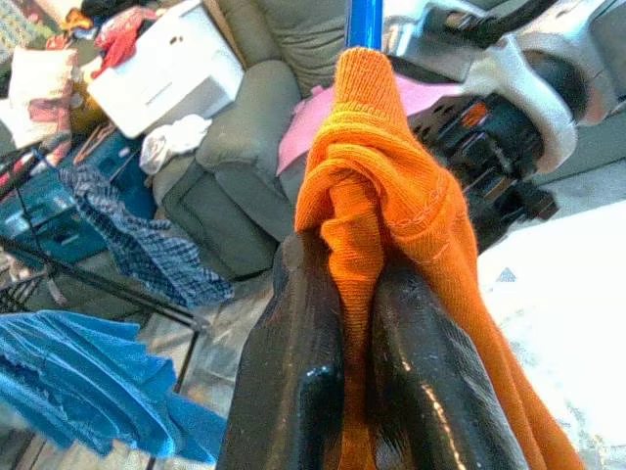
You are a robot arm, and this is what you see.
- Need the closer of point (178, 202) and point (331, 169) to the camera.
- point (331, 169)
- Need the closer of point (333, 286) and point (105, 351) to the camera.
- point (333, 286)
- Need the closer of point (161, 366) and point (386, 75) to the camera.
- point (386, 75)
